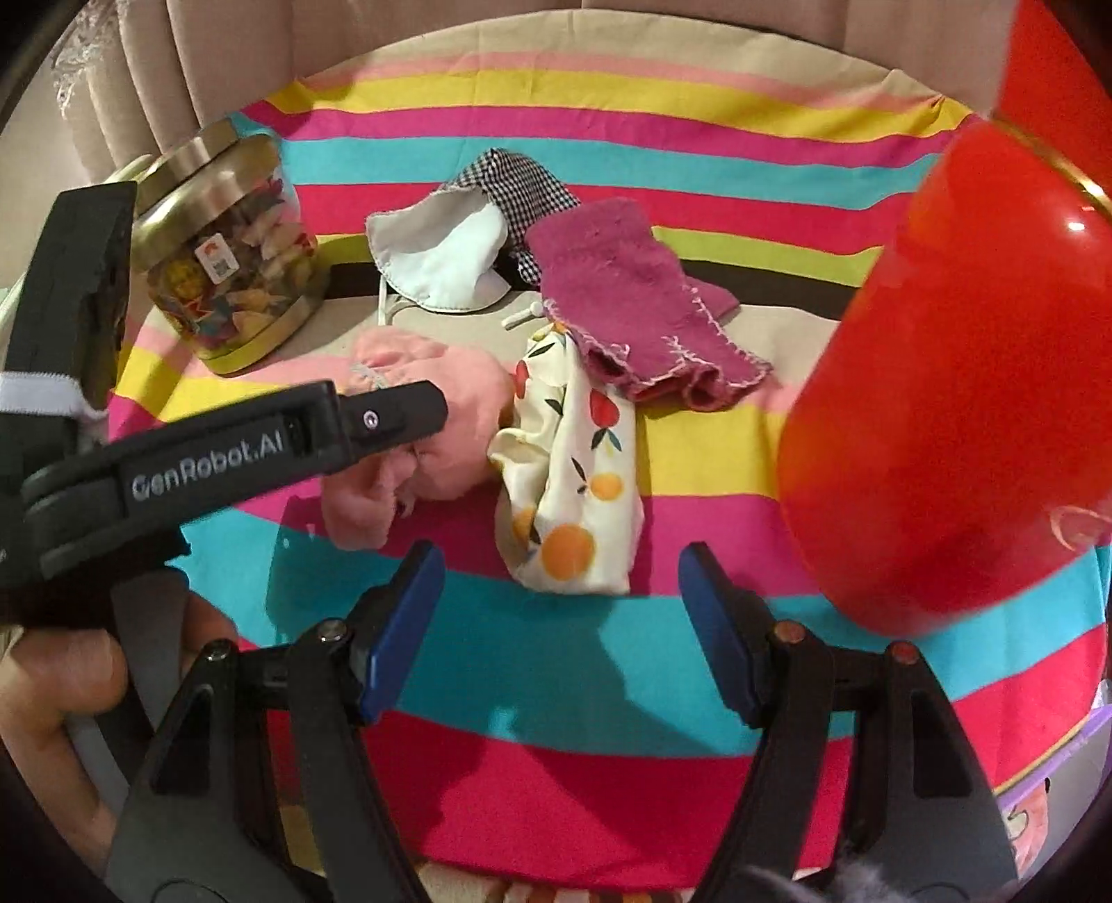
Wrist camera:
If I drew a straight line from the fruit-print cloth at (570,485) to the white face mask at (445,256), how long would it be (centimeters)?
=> 17.6
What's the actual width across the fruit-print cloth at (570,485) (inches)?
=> 2.2
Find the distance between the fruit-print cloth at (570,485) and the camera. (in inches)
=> 5.9
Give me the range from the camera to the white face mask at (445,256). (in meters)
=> 0.244
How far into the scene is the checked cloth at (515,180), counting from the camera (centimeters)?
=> 22.7
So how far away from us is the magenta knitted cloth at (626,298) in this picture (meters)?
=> 0.223
